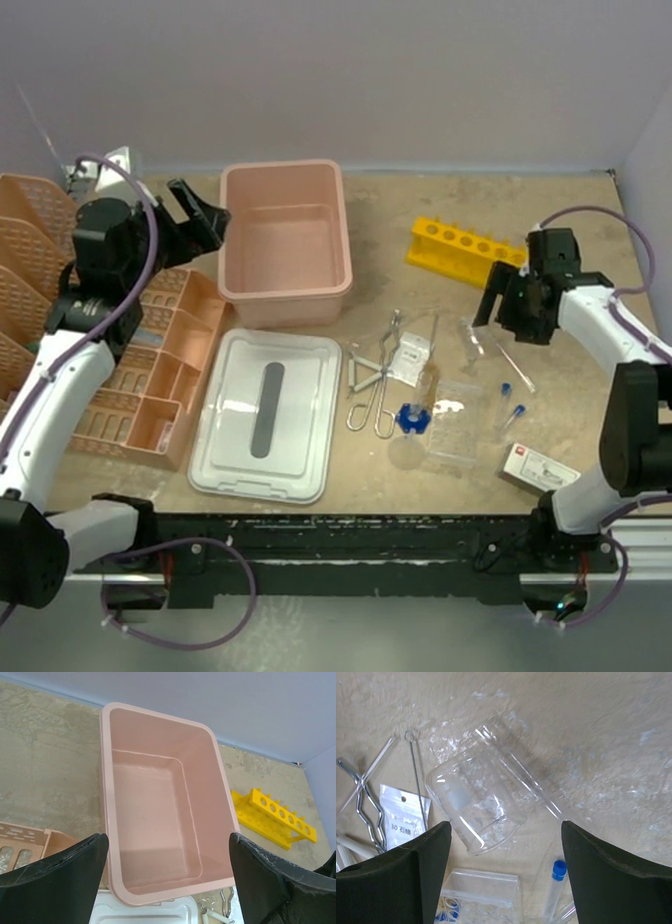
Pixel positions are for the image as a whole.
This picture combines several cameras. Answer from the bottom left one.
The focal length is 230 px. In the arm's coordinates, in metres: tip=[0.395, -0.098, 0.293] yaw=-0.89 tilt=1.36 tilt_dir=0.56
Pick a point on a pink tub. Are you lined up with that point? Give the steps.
Pink tub: pixel (105, 777)
Where the gripper would land if lowered vertically: (114, 871)
Offset right in the image ≈ -0.028 m
Offset up in the image ≈ 0.113 m
Image right, in the arm's axes = (cos(yaw), sin(yaw)) = (cos(-0.89), sin(-0.89)) = (0.629, -0.777)
Image up, in the arm's axes = (-sin(yaw), cos(yaw)) = (0.777, 0.629)
Move = offset right × image right + offset up × image up = -0.028 × (0.629, -0.777) + 0.113 × (0.777, 0.629) = (0.070, 0.093) m
Target = tip + move = (0.395, -0.098) + (0.070, 0.093) = (0.465, -0.005) m
Distance to move = √(0.070² + 0.093²) = 0.116 m
Lined up (within 0.02 m)? 0.116 ≥ 0.02, so no
